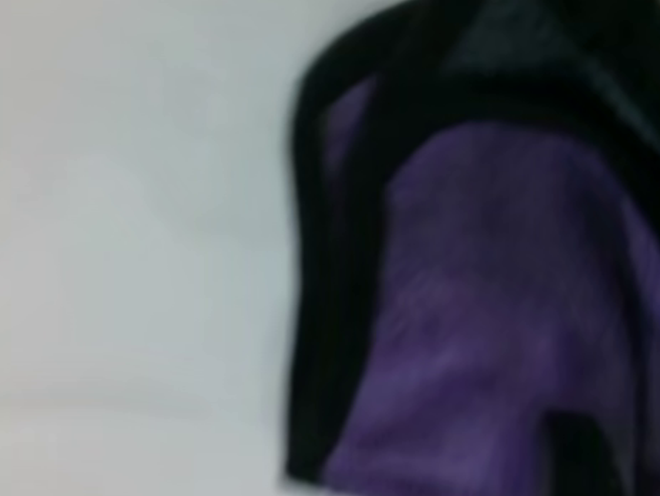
**Which is further into the scene, the spot at (81, 466) or the spot at (399, 331)?
A) the spot at (81, 466) B) the spot at (399, 331)**
A

**Which is further into the scene, the spot at (113, 211) or the rag at pixel (491, 315)?
A) the rag at pixel (491, 315) B) the spot at (113, 211)**
B

**Which is further into the scene, the spot at (558, 235) or the spot at (335, 352)?
A) the spot at (335, 352) B) the spot at (558, 235)**
A

**Which is further into the scene, the spot at (371, 292) or the spot at (10, 278)?
A) the spot at (10, 278) B) the spot at (371, 292)**
A

**The spot at (81, 466) to the rag at pixel (491, 315), how far?
A) 0.143 m B) 0.049 m C) 0.070 m D) 0.100 m**
A

**Compute the norm of the vector from the spot at (113, 211) to the spot at (399, 331).
A) 0.051 m B) 0.077 m**
B

